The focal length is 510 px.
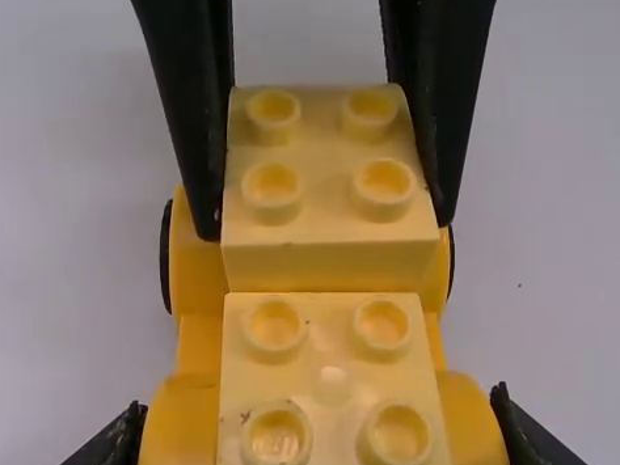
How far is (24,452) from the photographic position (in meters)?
0.10

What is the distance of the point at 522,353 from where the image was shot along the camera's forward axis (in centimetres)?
12.2

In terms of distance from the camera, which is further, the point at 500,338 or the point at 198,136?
the point at 500,338

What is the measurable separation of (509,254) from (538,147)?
4.6 cm

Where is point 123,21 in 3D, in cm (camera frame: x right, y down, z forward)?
(-7.3, -8.3, 20.0)

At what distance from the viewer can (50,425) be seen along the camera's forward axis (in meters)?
0.11

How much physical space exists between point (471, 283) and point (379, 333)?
62mm

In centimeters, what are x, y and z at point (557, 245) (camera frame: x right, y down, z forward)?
(6.8, 0.4, 14.1)

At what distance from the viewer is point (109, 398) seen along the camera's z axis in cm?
11.1

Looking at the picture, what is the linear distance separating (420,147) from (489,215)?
7.0 centimetres

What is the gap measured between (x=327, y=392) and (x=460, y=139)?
44 mm

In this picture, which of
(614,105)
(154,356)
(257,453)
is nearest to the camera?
(257,453)

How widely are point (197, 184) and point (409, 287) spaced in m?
0.04

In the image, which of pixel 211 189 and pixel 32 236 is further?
pixel 32 236

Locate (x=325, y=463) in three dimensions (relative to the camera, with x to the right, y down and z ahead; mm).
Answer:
(2, 31, 67)

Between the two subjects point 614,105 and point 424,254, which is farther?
point 614,105

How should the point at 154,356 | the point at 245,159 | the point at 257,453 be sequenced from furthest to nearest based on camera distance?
the point at 154,356
the point at 245,159
the point at 257,453

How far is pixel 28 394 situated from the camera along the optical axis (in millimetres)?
111

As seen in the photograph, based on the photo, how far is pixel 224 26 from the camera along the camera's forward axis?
0.10 m

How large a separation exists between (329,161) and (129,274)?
0.232 ft

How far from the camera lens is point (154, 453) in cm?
7.2

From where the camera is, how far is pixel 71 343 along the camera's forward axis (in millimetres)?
119

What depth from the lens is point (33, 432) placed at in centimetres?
10.6
